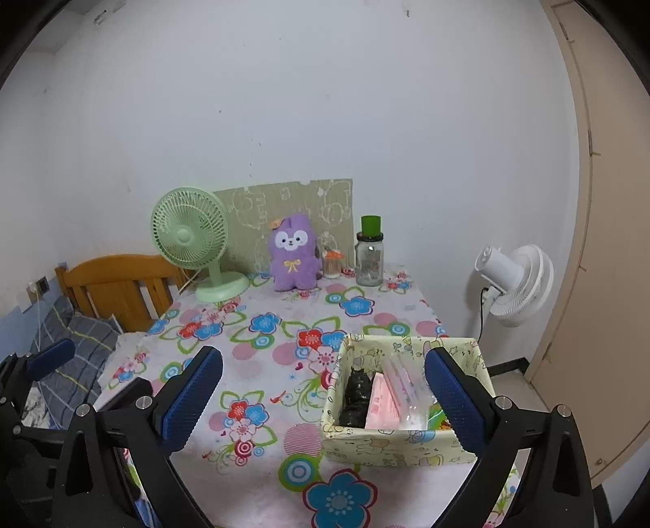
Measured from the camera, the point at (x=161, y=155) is 24.9 inches away.
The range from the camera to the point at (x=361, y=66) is 21.1 inches.
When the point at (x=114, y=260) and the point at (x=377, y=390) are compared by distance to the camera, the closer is the point at (x=377, y=390).
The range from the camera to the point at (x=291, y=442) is 11.2 inches.
